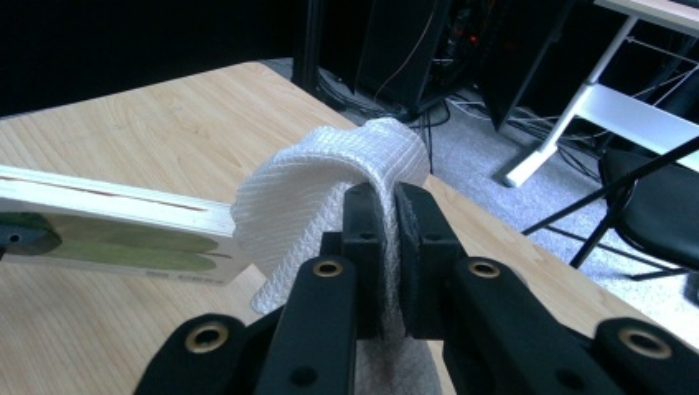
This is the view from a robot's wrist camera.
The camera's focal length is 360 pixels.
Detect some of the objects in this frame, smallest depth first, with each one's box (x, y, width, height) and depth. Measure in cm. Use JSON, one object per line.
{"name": "black folding chair", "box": [523, 137, 176, 143], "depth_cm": 82.3}
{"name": "white desk", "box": [504, 0, 195, 186], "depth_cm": 142.8}
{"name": "black computer tower", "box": [358, 0, 105, 114], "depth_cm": 142.9}

